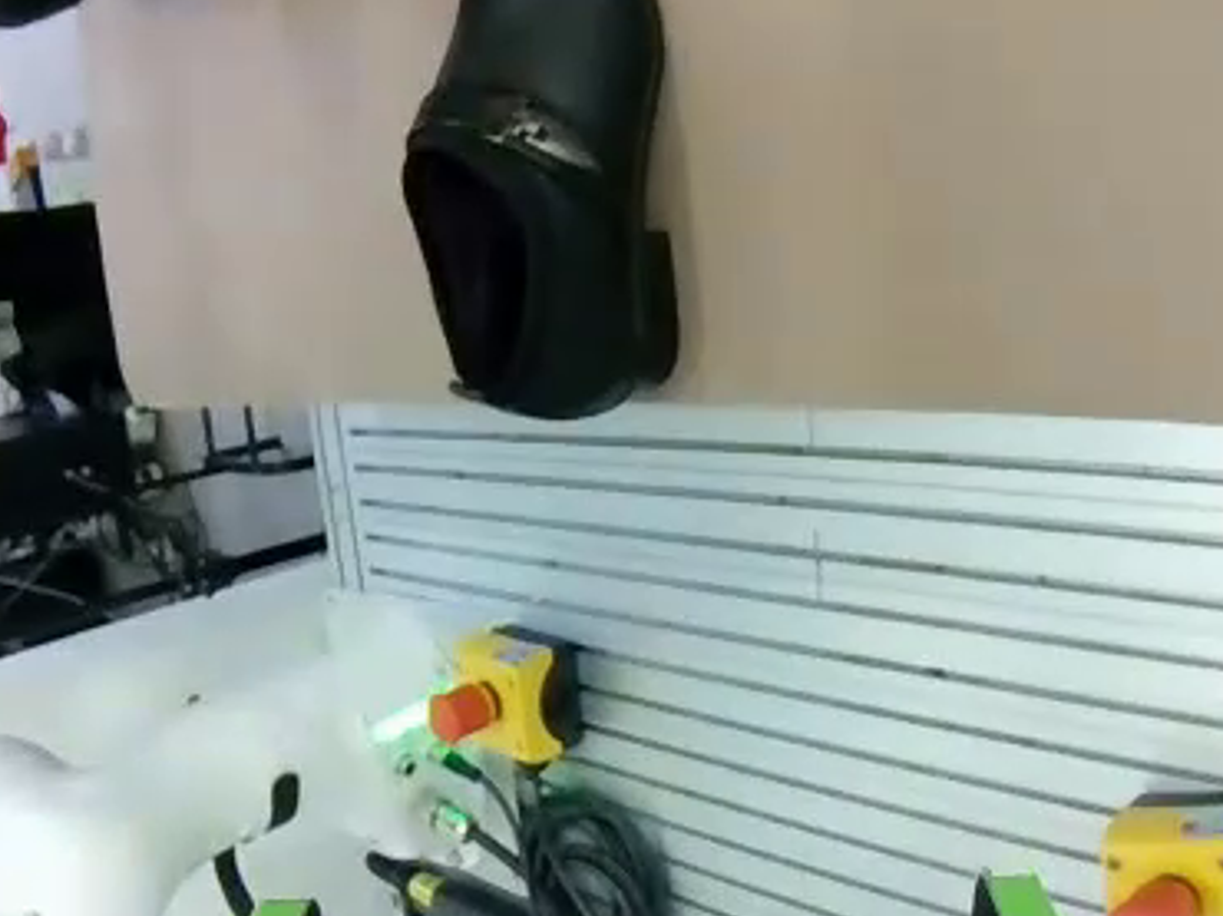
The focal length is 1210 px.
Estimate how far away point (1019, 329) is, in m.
0.419
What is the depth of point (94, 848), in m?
0.704
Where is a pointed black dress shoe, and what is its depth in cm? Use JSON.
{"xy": [533, 137], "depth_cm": 46.1}
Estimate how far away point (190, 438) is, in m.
2.811
